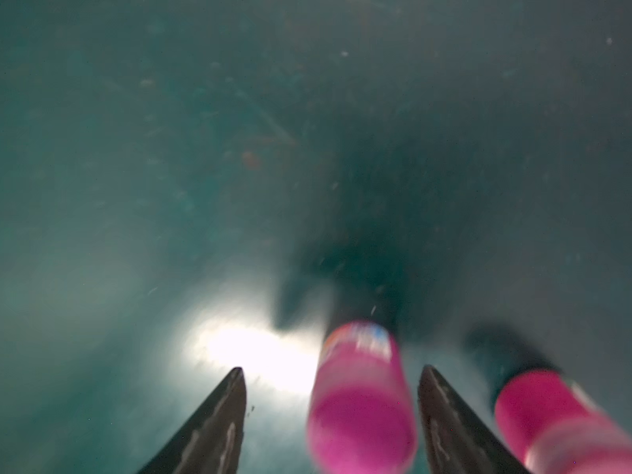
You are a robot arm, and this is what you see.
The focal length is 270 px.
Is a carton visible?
No

Point to a pink paint jar.
(360, 394)

distance from camera to the spot at (484, 279)?
Somewhere near 3.9in.

The spot at (340, 100) from the spot at (29, 107), distance?
Looks like 4.9in.

